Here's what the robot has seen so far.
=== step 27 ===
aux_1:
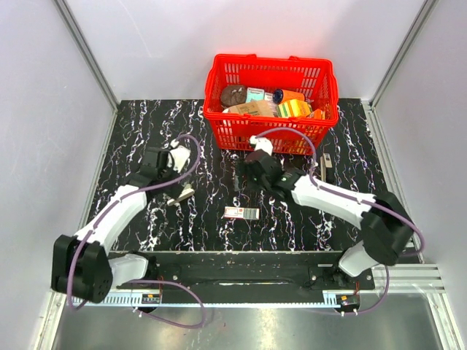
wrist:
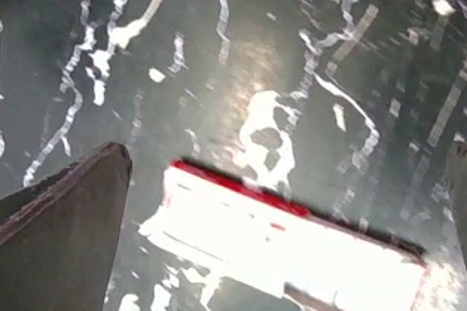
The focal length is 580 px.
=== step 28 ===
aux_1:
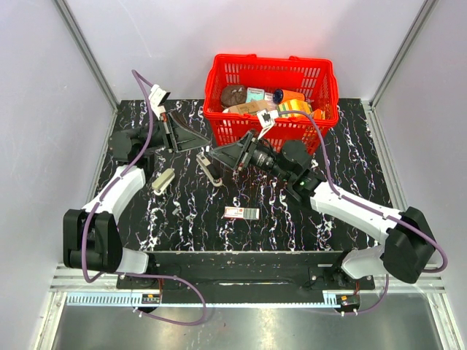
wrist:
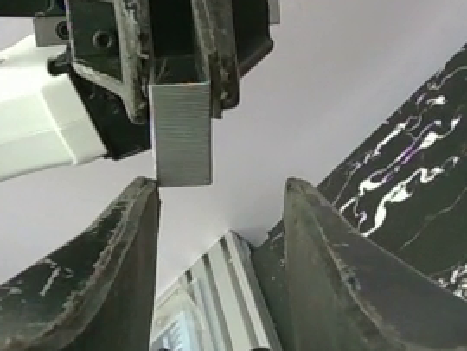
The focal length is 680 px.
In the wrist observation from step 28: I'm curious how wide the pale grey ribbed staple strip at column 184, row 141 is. Measured across, the pale grey ribbed staple strip at column 184, row 141 comes to 12mm.
